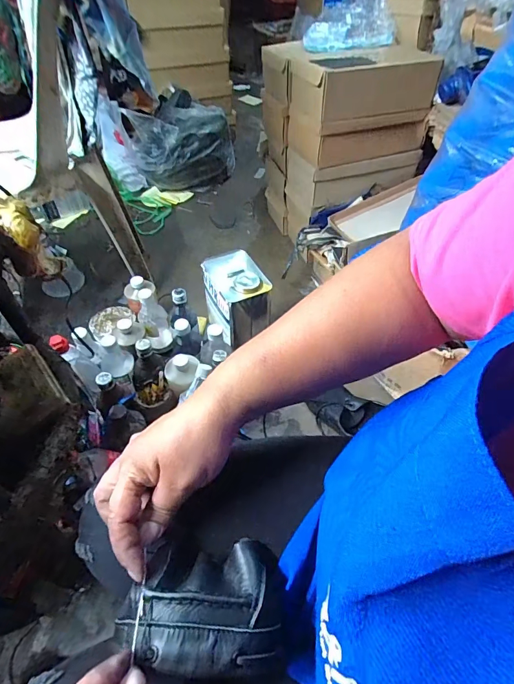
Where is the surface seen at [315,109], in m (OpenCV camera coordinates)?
(0.130, -0.519, 0.863)

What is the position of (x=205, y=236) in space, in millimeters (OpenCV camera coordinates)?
(-178, -363, 1333)

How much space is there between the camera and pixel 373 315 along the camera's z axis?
0.282 meters

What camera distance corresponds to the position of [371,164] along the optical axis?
101.9 cm

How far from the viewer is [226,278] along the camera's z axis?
82.8cm

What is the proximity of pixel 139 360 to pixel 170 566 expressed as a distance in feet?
1.759

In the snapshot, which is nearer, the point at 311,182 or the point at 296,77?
the point at 296,77

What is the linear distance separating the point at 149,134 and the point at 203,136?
0.191 metres

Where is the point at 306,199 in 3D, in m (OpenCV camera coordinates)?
(0.139, -0.396, 1.077)

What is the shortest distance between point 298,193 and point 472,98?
493mm

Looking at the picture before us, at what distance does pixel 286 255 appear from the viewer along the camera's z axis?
1259 millimetres

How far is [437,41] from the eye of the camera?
94.2 centimetres

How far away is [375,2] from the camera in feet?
3.415

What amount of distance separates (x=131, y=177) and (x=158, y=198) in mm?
142

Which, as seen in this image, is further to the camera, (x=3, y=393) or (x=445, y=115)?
(x=445, y=115)

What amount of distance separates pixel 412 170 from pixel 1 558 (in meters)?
1.226

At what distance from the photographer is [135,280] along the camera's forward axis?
3.046 ft

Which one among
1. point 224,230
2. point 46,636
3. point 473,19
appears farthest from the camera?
point 224,230

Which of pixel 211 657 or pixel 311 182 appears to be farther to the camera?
pixel 311 182

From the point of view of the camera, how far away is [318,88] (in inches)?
32.82

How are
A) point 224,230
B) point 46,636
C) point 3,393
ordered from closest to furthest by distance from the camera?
point 3,393
point 46,636
point 224,230

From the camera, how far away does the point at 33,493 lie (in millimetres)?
474

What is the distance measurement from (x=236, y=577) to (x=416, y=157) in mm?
1120
